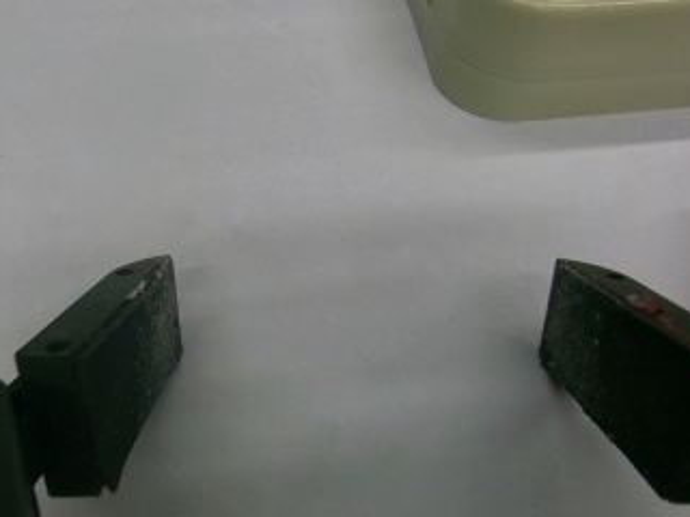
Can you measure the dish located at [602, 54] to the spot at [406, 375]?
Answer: 9.5 centimetres
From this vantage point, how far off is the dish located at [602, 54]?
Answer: 12.2 centimetres
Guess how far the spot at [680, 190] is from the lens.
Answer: 12.8 centimetres
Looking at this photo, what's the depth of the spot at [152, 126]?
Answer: 13.0 centimetres
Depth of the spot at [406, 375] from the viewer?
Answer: 10.0 centimetres
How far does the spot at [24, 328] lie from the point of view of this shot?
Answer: 9.9 centimetres
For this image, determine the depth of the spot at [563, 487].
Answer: 9.2 centimetres
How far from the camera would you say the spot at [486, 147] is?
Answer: 13.2 centimetres
